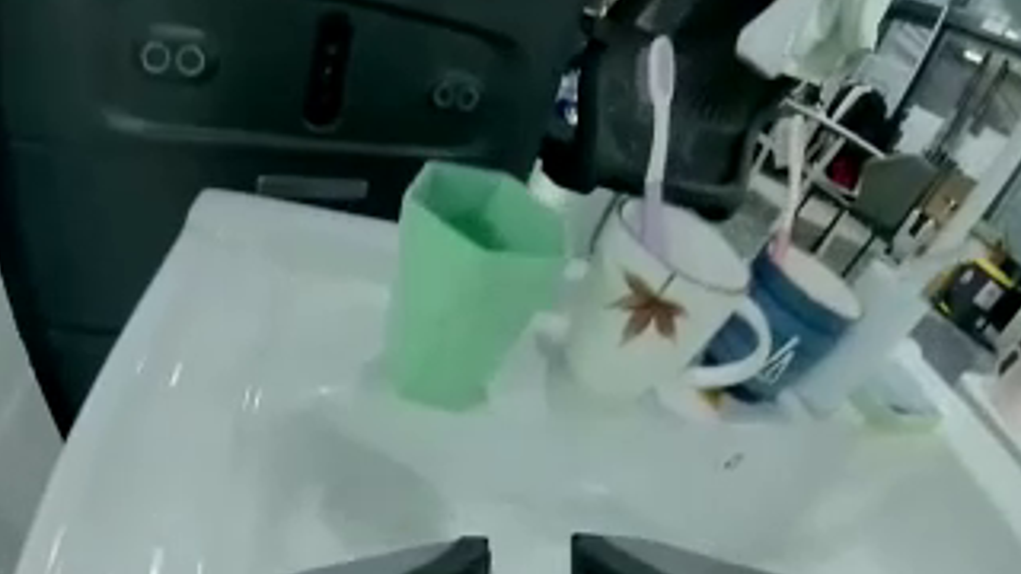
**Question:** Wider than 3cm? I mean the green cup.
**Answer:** Yes.

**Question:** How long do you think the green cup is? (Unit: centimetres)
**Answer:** 10.6

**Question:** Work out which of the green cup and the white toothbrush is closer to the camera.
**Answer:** green cup

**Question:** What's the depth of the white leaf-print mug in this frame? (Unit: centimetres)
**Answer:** 21.3

